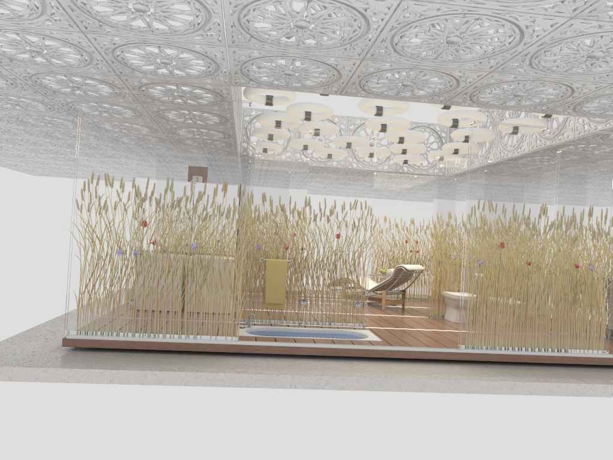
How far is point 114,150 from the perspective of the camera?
18.4 feet

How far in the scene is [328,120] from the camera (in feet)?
40.2

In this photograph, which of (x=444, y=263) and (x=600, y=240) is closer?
(x=600, y=240)

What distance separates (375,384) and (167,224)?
2.71m

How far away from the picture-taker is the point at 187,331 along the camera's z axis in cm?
567

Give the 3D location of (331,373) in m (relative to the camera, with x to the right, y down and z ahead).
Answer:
(0.25, 1.42, 5.27)

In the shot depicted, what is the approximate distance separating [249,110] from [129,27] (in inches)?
66.2

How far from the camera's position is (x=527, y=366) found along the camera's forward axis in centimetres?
608

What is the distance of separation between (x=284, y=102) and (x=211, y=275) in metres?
2.87

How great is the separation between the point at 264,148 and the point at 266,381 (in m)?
3.19

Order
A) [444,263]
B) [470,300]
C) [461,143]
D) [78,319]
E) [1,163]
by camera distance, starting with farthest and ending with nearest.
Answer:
[1,163] > [461,143] > [444,263] > [470,300] > [78,319]

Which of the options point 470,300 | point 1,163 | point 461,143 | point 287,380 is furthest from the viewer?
point 1,163

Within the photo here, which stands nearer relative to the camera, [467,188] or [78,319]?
[78,319]

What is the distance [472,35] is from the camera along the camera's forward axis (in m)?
4.12

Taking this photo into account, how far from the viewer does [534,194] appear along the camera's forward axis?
612cm

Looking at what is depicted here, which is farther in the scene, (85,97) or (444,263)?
(444,263)

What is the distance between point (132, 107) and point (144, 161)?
1.91 ft

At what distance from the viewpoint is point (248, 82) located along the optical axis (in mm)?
5721

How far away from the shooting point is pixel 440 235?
28.1ft

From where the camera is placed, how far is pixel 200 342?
5.70 metres

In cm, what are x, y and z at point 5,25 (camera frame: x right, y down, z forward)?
(-252, -171, 445)

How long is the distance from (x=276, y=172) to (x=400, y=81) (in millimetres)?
2271

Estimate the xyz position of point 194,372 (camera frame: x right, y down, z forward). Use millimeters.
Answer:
(-1060, 1343, 5013)
